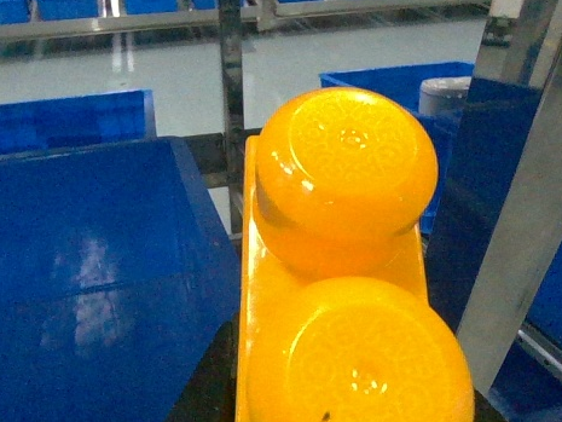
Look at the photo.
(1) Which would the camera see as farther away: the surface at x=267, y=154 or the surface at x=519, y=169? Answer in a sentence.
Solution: My answer is the surface at x=519, y=169.
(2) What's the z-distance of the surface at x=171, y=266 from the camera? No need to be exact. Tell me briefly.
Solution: Depth: 56 centimetres.
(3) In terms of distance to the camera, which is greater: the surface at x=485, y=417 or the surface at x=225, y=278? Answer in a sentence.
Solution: The surface at x=225, y=278 sits farther back.
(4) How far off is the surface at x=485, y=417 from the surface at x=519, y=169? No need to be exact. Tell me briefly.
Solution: Around 12 centimetres, point to point.
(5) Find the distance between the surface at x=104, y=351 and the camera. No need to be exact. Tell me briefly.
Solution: Maybe 46 centimetres.
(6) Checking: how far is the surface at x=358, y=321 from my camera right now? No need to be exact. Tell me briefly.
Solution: Looks like 6 centimetres.
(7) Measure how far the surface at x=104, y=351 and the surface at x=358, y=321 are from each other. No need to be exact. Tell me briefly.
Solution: Approximately 46 centimetres.
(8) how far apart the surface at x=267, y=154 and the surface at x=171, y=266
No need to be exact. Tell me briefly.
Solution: Best guess: 51 centimetres.
